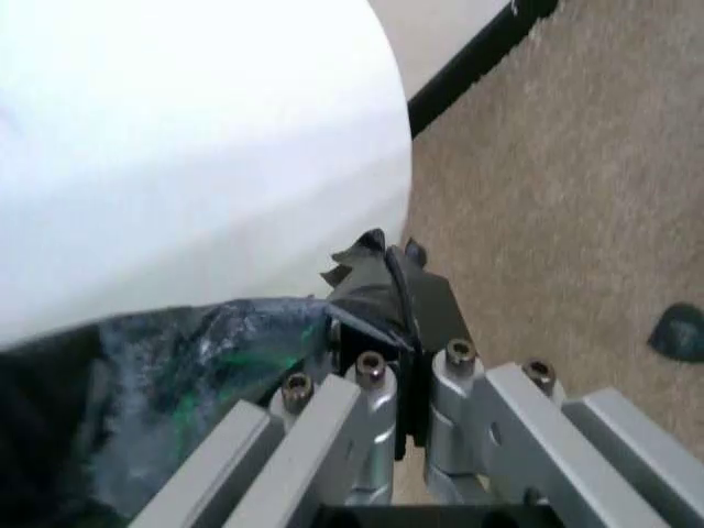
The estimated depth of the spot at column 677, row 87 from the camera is 370 mm.
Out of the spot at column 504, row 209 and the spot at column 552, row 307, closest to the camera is the spot at column 552, row 307.
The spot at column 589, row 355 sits 369 mm from the camera.
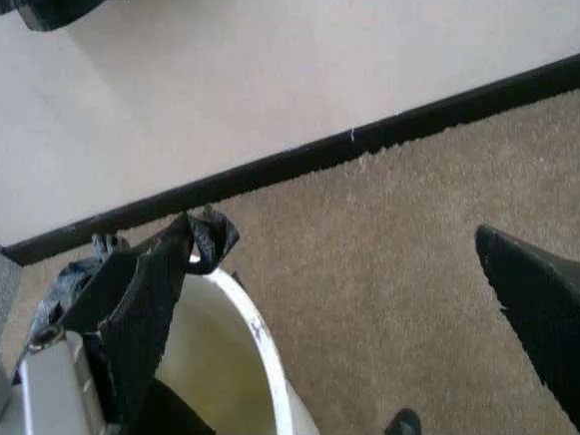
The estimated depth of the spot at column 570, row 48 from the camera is 475 mm.
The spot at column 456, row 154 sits 531 mm from the camera.
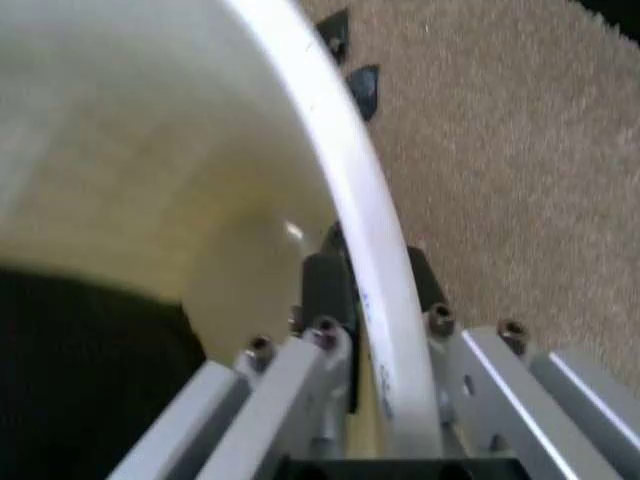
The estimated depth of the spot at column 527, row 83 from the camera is 297 mm.
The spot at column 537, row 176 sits 292 mm from the camera.
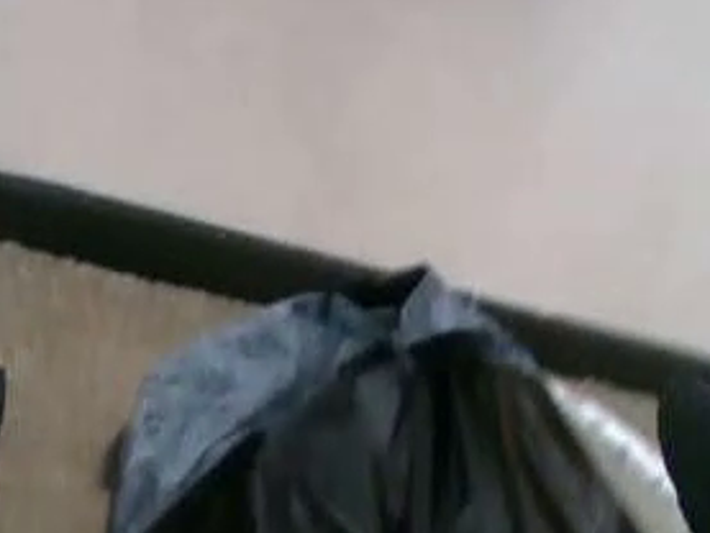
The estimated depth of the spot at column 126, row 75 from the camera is 557 mm.
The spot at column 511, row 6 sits 585 mm from the camera.
